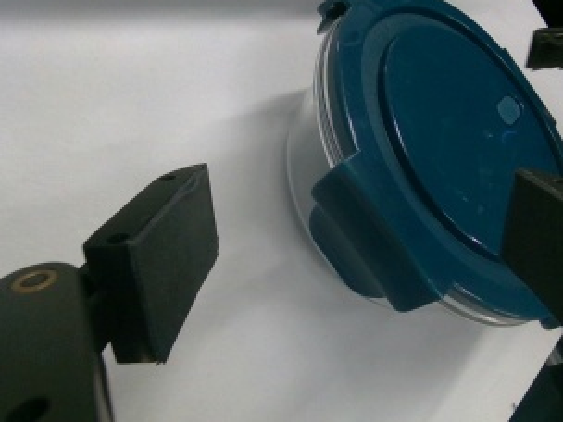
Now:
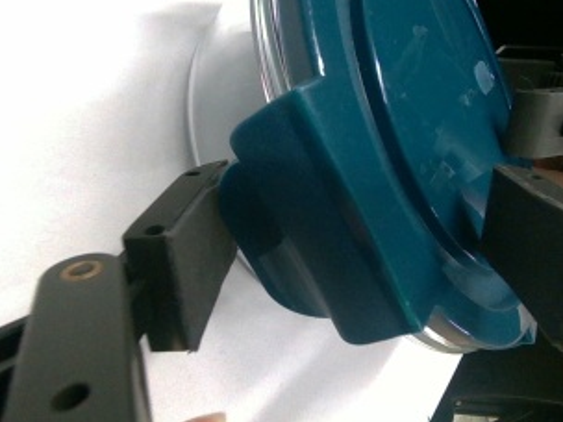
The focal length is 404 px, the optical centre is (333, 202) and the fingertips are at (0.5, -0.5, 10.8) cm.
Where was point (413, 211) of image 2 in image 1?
[435, 221]
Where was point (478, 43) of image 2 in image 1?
[504, 82]
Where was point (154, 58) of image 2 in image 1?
[260, 141]
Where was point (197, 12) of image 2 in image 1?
[286, 102]
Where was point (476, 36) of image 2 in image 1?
[502, 76]
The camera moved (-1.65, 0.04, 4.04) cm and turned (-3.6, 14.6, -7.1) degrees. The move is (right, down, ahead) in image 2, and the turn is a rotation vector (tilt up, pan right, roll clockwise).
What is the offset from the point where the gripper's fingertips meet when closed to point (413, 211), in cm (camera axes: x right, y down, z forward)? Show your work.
In image 1: (435, 221)
Lens distortion: small
With the camera's turn undone = (435, 221) rotated by (3.6, -14.6, 7.1) degrees = (329, 201)
Shift in x = 329 - 413 = -84 px
Pixels from centre = 329 - 333 = -4 px
Depth = (focal length * move right - pixels from centre * move ahead) / shift = (404 * (-1.65) - (-4) * 4.04) / (-84) = (-666.6 - (-16.16)) / (-84) = -650.44 / (-84) = 7.7 cm
Right of the camera = (x - centre x) * depth / focal length = (413 - 333) * 7.7 / 404 = 1.5 cm
Down from the camera = (y - centre y) * depth / focal length = (211 - 202) * 7.7 / 404 = 0.2 cm
From the fingertips = (right, down, depth) - fingertips = (1.5, 0.2, 7.7) - (0.5, -0.5, 10.8) = (1.0, 0.7, -3.1) cm
Would the fingertips close on that exact spot? maybe
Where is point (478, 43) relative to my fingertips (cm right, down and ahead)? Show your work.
In image 1: (504, 82)
Lens distortion: small
With the camera's turn undone = (504, 82) rotated by (3.6, -14.6, 7.1) degrees = (408, 79)
Shift in x = 408 - 478 = -70 px
Pixels from centre = 408 - 333 = 75 px
Depth = (focal length * move right - pixels from centre * move ahead) / shift = (404 * (-1.65) - 75 * 4.04) / (-70) = (-666.6 - 303) / (-70) = -969.6 / (-70) = 13.9 cm
Right of the camera = (x - centre x) * depth / focal length = (478 - 333) * 13.9 / 404 = 5.0 cm
Down from the camera = (y - centre y) * depth / focal length = (43 - 202) * 13.9 / 404 = -5.5 cm
From the fingertips = (right, down, depth) - fingertips = (5.0, -5.5, 13.9) - (0.5, -0.5, 10.8) = (4.5, -5.0, 3.1) cm
Would the fingertips close on that exact spot? no
